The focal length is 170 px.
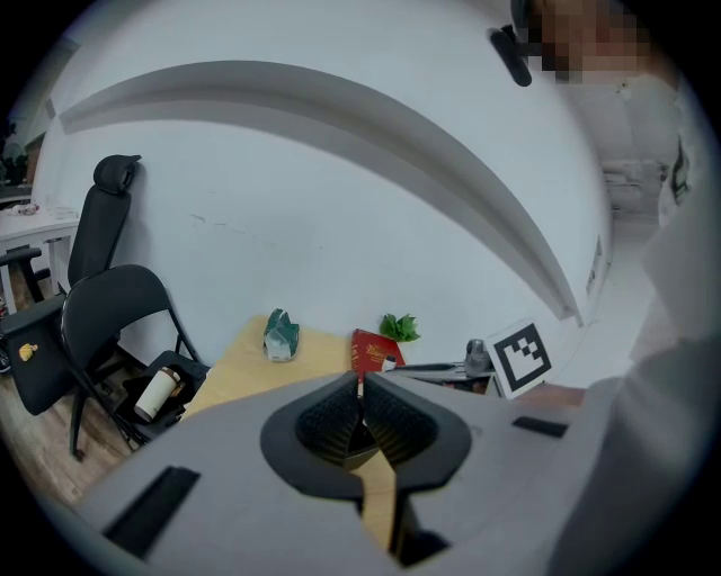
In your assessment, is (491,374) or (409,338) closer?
(491,374)

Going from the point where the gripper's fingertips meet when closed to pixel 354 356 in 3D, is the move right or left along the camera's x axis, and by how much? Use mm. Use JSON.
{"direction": "left", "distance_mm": 30}

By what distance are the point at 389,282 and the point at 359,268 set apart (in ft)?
0.408

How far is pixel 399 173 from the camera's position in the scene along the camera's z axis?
50.8cm

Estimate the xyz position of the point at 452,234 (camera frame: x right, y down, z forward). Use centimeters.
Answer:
(35.9, -21.4, 60.7)

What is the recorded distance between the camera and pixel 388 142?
0.466m

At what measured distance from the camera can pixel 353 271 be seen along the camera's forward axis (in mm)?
589

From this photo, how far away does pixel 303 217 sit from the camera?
1.659 ft

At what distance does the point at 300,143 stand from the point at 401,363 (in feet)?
2.622

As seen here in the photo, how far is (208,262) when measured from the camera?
48.4 centimetres

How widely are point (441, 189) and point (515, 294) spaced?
0.754m

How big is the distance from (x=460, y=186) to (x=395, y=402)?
75.3 cm

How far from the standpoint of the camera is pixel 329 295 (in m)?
0.600

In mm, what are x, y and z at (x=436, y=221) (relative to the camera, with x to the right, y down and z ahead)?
(281, -254, 580)

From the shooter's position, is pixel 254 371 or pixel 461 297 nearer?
pixel 254 371

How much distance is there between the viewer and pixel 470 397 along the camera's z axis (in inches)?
2.45

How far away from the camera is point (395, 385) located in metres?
0.085

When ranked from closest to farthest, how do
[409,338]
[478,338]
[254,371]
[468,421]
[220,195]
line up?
[468,421] < [254,371] < [220,195] < [409,338] < [478,338]

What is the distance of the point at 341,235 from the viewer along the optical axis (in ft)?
1.788

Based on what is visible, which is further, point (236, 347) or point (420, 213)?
point (420, 213)

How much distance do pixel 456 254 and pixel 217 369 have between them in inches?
33.77

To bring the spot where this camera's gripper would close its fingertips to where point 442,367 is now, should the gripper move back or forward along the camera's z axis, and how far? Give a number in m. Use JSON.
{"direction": "forward", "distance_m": 0.099}

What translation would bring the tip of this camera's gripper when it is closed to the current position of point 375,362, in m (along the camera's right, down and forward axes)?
(0.036, 0.177, 0.389)

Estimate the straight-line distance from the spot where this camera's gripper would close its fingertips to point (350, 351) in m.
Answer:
0.464

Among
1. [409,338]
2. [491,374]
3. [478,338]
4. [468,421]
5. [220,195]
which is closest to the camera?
[468,421]

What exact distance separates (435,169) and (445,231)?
236mm

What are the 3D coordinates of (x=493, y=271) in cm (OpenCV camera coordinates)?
(64.4, -8.3, 70.1)
